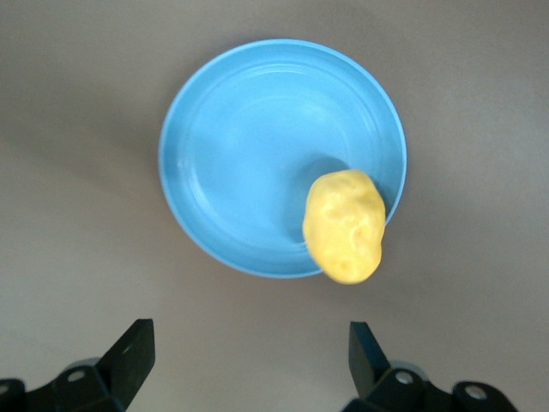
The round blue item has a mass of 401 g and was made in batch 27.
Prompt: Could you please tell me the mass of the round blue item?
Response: 401 g

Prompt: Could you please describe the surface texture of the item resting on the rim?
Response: Its surface is smooth but slightly lumpy, with shallow dimples.

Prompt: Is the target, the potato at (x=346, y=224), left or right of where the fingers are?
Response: Right

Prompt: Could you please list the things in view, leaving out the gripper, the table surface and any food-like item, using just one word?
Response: Plate

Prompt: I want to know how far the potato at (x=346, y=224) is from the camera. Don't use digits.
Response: Ten inches

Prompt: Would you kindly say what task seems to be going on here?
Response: Possibly picking or placing an object

